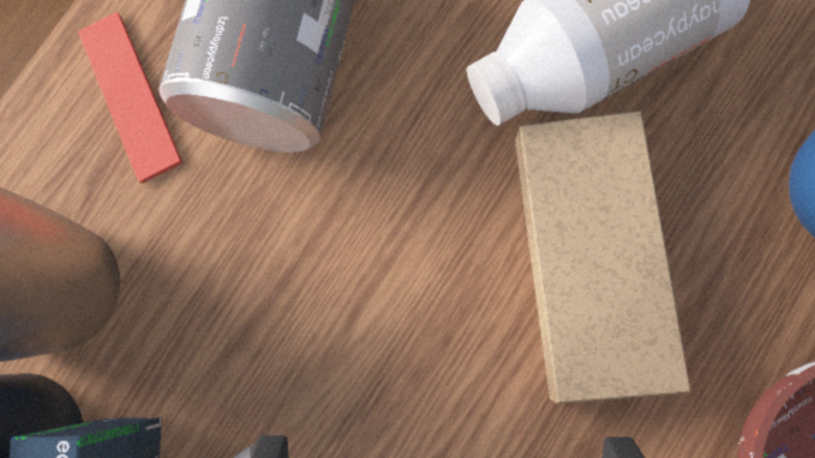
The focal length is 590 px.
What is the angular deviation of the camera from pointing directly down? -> 12°
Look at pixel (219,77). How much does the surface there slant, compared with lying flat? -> 6°
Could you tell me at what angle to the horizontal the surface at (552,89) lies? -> 63°
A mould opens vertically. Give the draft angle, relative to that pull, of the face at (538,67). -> 50°
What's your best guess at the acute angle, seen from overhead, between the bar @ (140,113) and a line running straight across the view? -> 64°
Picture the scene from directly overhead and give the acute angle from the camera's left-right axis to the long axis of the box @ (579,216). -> 85°
